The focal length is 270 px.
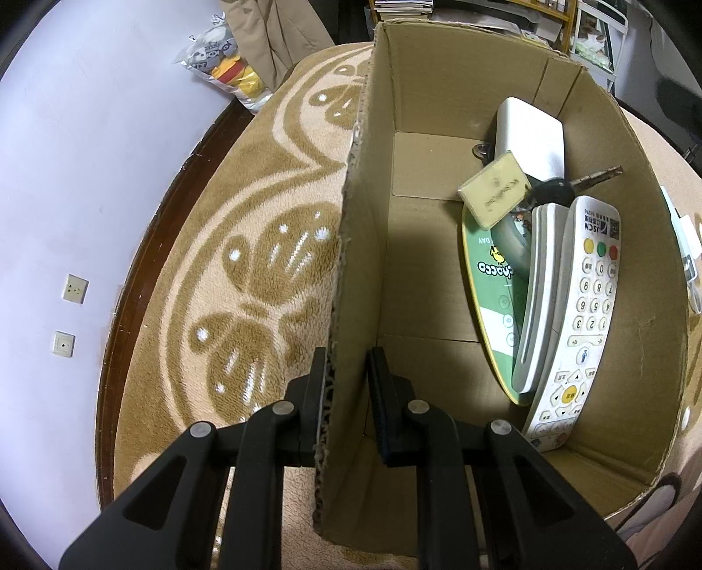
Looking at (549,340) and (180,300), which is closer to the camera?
(549,340)

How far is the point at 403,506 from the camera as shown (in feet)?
0.404

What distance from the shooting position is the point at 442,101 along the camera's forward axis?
0.514ft

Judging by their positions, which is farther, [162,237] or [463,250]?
[162,237]

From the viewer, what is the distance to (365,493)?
0.133 metres

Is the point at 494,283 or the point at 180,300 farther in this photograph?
the point at 180,300

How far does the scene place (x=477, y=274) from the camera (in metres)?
0.153

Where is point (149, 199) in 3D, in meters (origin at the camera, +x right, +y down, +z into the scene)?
(-0.712, -0.314, 0.748)

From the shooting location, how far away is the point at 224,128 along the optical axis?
0.898 meters

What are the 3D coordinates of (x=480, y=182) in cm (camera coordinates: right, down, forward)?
(7.6, -5.9, 13.3)

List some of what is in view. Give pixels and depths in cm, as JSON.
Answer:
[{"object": "patterned carpet", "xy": [263, 263], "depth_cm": 21.2}, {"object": "yellow tag", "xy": [494, 189], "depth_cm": 13.3}]

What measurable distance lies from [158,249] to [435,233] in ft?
3.347

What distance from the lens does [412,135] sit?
7.69 inches

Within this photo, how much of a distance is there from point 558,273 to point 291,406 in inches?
5.27

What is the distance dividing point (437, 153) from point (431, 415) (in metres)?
0.189

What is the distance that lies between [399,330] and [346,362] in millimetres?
84

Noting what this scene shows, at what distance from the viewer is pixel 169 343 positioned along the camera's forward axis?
21.6cm

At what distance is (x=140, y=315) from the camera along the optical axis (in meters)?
0.814
